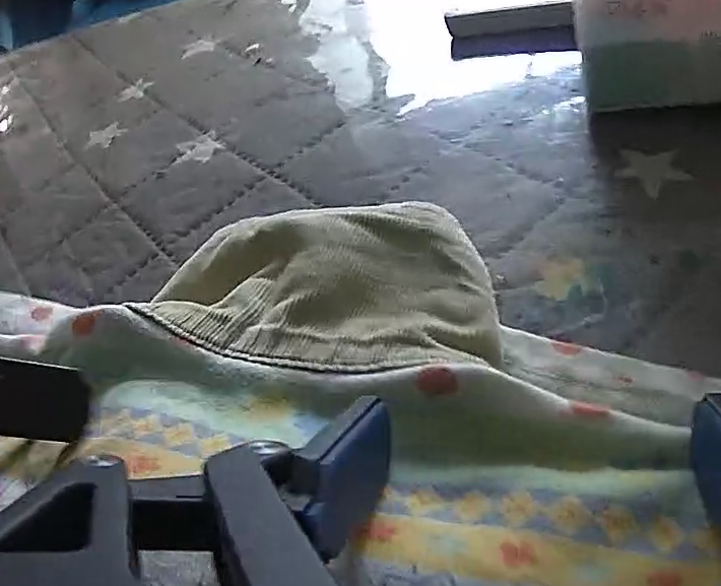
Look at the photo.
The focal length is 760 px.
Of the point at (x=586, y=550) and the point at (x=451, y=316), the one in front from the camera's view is the point at (x=586, y=550).
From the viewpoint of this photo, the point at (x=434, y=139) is 29 centimetres away.
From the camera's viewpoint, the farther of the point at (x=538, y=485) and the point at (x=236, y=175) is the point at (x=236, y=175).
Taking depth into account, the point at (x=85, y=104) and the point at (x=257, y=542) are 40 centimetres apart.
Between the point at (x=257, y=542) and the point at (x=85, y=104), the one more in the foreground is the point at (x=257, y=542).
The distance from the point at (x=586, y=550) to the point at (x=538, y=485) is 2 centimetres.
